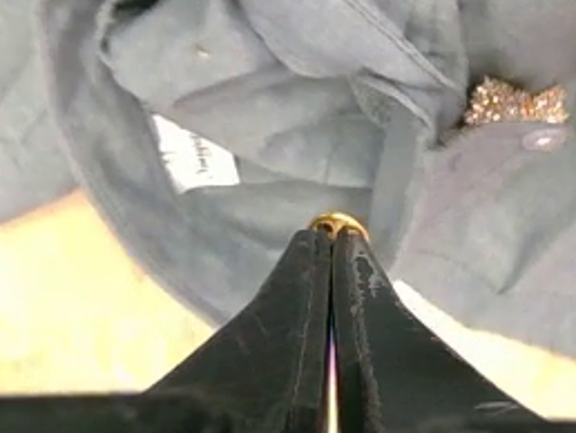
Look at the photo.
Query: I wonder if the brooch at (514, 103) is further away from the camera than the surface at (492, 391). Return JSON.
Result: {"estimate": true}
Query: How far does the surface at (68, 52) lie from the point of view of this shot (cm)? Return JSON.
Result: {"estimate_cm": 23.0}
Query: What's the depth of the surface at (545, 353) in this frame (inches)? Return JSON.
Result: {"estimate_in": 12.4}
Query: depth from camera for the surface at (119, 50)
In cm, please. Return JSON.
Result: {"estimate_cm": 22.8}
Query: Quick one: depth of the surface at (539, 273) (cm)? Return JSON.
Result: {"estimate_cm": 29.0}
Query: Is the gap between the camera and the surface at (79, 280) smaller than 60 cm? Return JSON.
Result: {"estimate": true}
